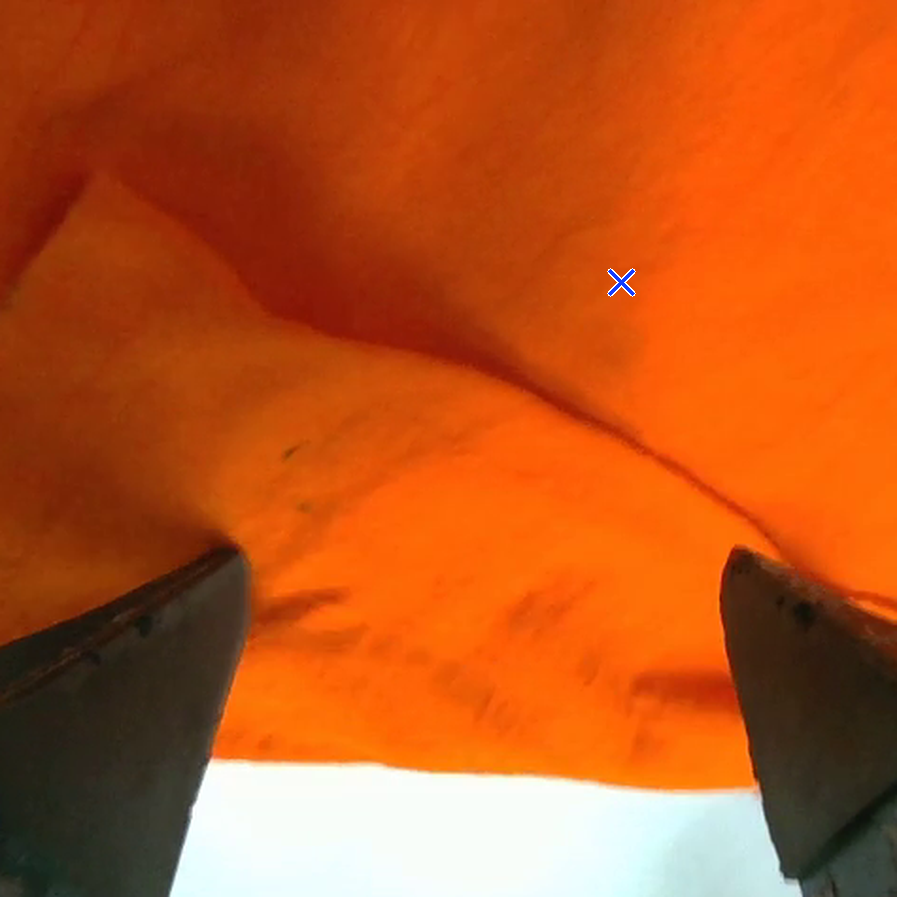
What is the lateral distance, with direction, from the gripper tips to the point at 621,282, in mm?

27 mm to the right

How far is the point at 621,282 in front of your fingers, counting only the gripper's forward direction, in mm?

~38 mm

